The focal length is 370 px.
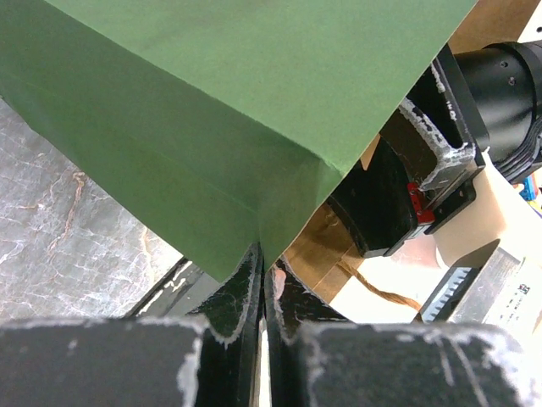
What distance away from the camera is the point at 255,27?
109mm

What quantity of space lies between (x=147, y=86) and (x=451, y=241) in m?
0.14

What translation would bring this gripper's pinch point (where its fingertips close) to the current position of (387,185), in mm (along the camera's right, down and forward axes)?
(62, -28, 36)

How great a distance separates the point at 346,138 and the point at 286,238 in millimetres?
41

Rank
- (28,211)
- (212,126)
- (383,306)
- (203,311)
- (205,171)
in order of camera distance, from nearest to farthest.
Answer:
(203,311), (212,126), (205,171), (28,211), (383,306)

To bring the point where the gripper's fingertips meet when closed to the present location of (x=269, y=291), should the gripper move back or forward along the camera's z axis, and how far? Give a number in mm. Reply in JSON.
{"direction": "back", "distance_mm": 55}

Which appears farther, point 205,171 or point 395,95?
point 205,171

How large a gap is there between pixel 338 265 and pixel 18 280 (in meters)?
0.23

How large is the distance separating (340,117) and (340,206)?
0.12m

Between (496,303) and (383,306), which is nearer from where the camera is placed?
(496,303)

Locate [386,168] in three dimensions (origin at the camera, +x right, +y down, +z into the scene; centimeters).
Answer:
(5.7, -1.7, 18.2)

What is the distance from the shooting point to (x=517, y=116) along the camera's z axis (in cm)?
15.4

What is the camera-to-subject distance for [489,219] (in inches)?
5.25

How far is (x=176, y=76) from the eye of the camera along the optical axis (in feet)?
0.34

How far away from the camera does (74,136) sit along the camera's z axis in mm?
198

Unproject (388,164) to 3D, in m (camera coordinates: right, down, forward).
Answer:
(0.057, -0.019, 0.179)

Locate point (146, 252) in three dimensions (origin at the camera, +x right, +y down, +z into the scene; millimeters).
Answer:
(-109, 43, 320)

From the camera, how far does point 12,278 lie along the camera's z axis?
0.860ft

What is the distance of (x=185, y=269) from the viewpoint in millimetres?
341

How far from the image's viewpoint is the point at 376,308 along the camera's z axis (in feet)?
1.63

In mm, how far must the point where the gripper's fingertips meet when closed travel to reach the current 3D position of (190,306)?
220

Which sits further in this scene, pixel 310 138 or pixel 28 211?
pixel 28 211

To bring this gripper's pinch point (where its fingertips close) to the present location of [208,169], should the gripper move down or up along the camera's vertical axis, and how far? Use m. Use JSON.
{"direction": "up", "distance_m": 0.031}

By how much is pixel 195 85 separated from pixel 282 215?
4.6 centimetres

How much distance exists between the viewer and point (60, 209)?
0.28 metres

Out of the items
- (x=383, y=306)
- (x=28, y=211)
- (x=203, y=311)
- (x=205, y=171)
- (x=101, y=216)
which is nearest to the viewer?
(x=203, y=311)

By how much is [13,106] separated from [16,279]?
0.405 ft
